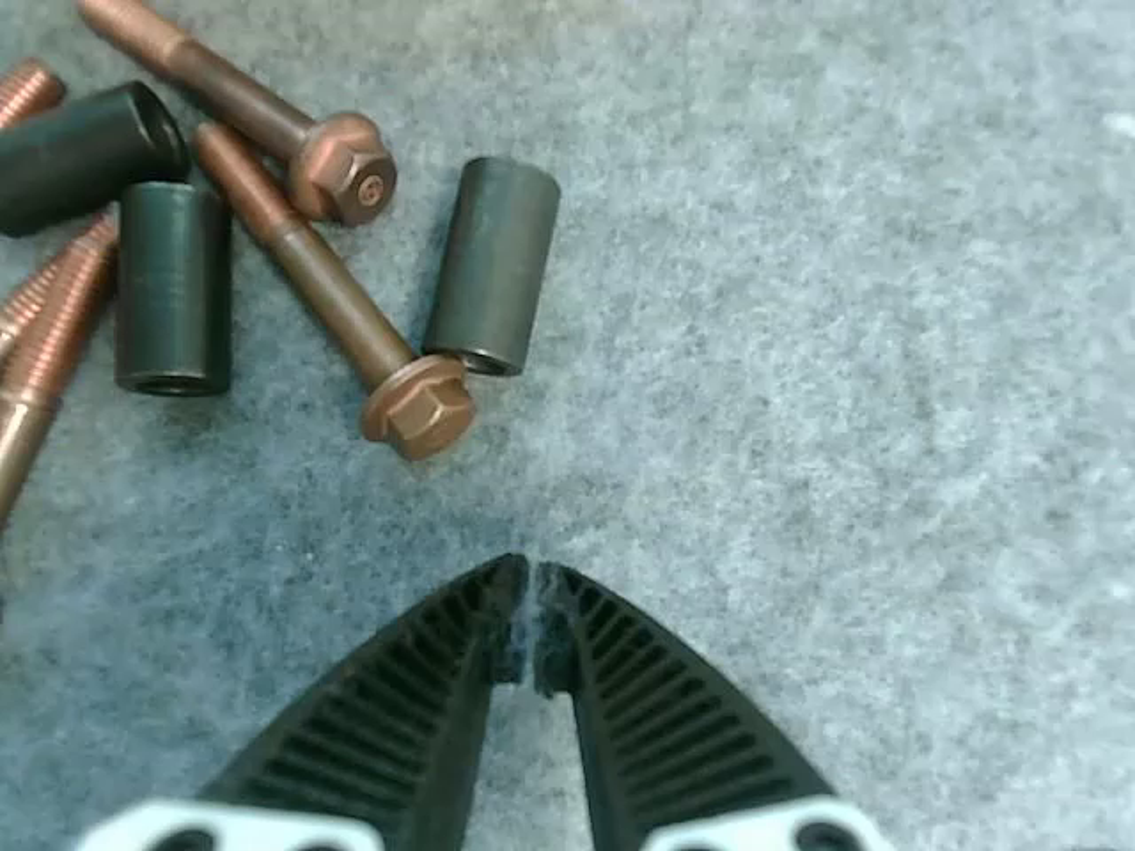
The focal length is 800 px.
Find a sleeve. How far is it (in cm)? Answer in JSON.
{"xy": [493, 263], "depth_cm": 13.2}
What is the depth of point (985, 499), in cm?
13.5
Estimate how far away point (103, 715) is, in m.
0.136
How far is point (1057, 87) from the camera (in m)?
0.146
